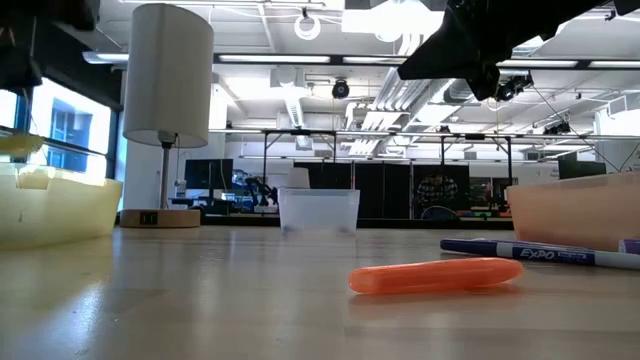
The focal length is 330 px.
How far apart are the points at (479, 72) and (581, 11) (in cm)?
10.5
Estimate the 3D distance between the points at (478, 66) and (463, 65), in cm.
5.9
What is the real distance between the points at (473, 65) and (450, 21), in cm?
4.9
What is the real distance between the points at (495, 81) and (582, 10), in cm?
9.1
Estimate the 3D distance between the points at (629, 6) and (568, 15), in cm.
5.4
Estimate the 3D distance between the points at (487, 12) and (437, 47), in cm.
6.9
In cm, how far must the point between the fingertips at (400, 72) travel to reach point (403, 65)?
0.8
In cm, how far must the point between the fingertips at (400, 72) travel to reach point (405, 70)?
0.8
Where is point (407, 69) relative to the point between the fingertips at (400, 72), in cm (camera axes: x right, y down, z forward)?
0.5, 0.0, -0.9
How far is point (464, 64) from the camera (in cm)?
33.0
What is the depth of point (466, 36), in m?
0.301
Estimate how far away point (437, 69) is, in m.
0.336
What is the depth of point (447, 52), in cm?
31.4
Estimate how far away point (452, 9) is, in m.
0.306
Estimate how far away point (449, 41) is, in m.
0.321
